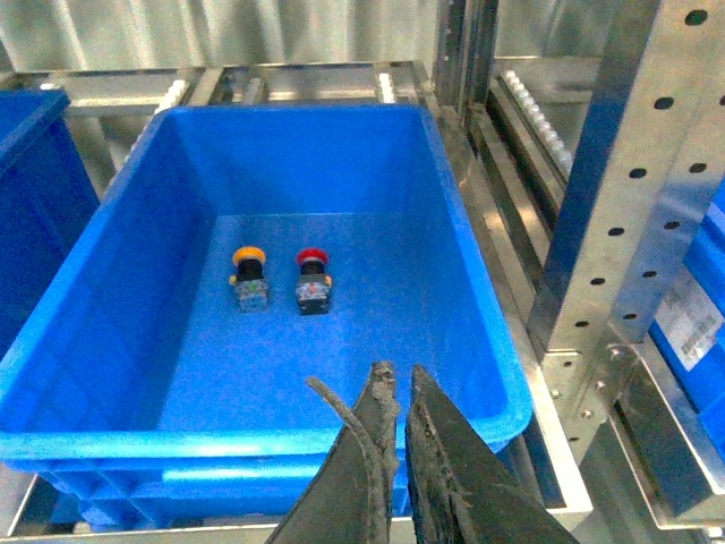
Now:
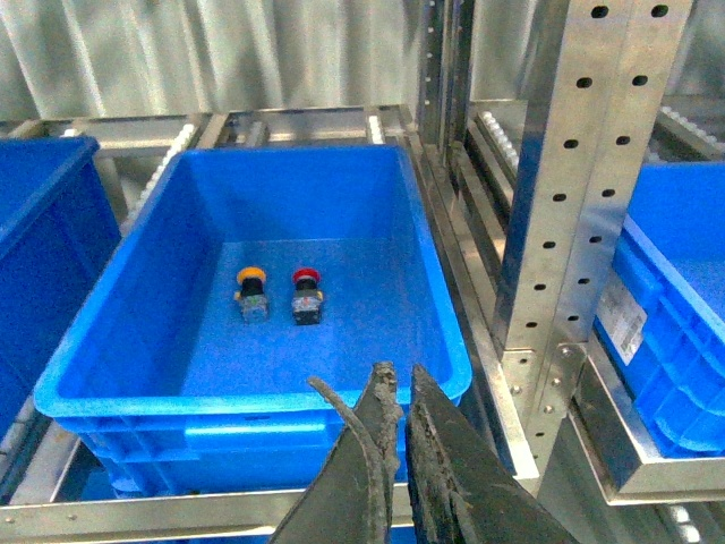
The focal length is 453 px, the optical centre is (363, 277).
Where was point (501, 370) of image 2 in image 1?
[540, 374]
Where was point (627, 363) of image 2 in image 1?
[688, 368]
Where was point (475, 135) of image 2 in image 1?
[498, 96]
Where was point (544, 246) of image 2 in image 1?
[609, 233]
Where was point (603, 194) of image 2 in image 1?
[691, 169]
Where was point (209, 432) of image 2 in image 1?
[194, 476]
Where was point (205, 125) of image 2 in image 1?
[197, 81]
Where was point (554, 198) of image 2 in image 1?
[631, 174]
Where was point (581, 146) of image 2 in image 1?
[676, 107]
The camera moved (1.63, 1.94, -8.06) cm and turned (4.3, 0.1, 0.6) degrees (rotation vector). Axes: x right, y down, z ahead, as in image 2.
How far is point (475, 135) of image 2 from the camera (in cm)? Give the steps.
Match in image 1: (498, 96)
Lens distortion: small
With the camera's turn undone = (498, 96) rotated by (-4.3, -0.1, -0.6) degrees = (492, 133)
Shift in x = 492 - 475 = 17 px
Pixels from centre = 492 - 363 = 129 px
Depth = (focal length * move right - pixels from centre * move ahead) / shift = (453 * 1.63 - 129 * (-8.06)) / 17 = (738.39 - (-1039.74)) / 17 = 1778.13 / 17 = 104.6 cm
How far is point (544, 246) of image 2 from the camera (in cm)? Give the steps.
Match in image 1: (609, 233)
Lens distortion: small
With the camera's turn undone = (609, 233) rotated by (-4.3, -0.1, -0.6) degrees = (607, 265)
Shift in x = 607 - 544 = 63 px
Pixels from centre = 607 - 363 = 244 px
Depth = (focal length * move right - pixels from centre * move ahead) / shift = (453 * 1.63 - 244 * (-8.06)) / 63 = (738.39 - (-1966.64)) / 63 = 2705.03 / 63 = 42.9 cm
